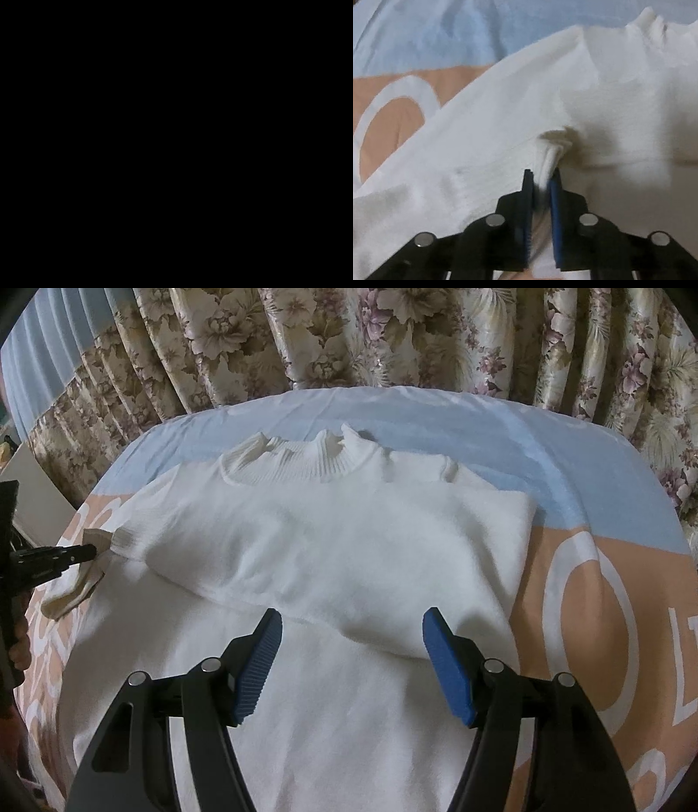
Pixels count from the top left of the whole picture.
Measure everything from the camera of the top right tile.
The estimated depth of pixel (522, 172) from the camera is 147 millimeters.
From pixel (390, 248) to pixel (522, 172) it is 102 millimeters.
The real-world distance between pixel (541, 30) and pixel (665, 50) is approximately 139 millimeters.
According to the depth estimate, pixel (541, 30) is 227 millimeters from the camera.
